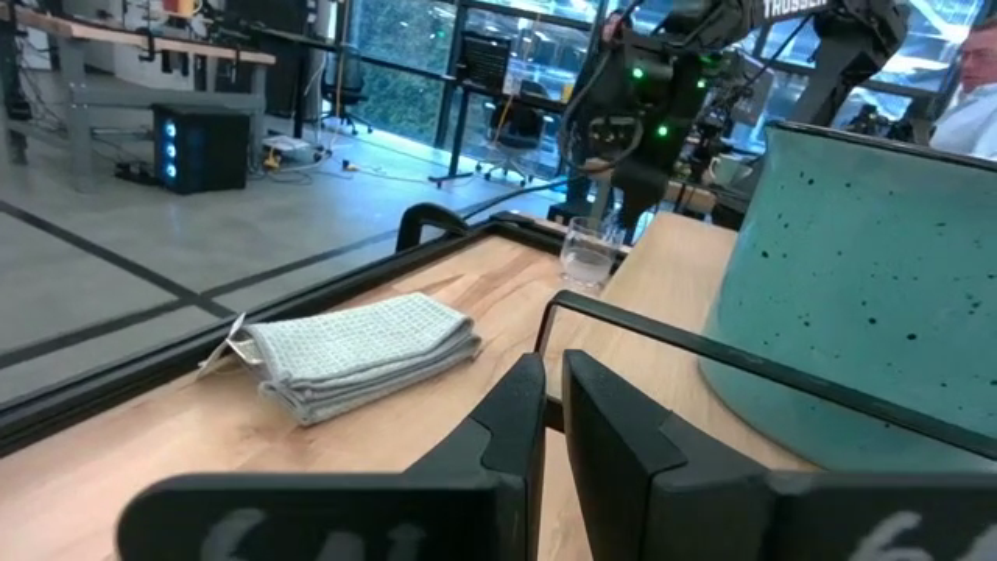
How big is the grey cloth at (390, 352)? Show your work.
True span ≈ 17.7 cm
Edge pixels: (260, 379), (475, 336)
Span in the image = sqrt((475 - 260)^2 + (379 - 336)^2) = 219 px
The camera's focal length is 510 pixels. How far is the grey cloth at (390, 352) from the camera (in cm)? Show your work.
Depth = focal length * true span / span in the image = 510 * 17.7 / 219 = 41.2 cm
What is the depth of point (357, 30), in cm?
483.3
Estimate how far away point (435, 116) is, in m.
4.908
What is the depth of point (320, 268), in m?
2.576
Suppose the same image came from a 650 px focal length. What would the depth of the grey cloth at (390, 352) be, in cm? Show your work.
Depth = focal length * true span / span in the image = 650 * 17.7 / 219 = 52.5 cm
